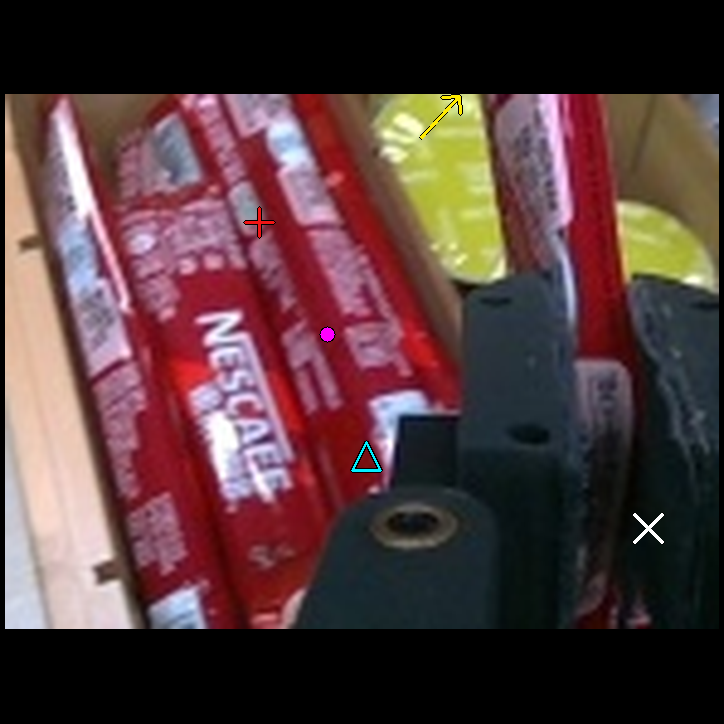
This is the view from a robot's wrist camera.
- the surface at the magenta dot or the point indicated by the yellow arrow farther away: the point indicated by the yellow arrow
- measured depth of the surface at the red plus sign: 221 millimeters
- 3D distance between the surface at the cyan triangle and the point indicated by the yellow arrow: 115 millimeters
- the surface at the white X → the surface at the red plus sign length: 146 millimeters
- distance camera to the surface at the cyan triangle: 186 millimeters
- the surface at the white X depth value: 89 millimeters
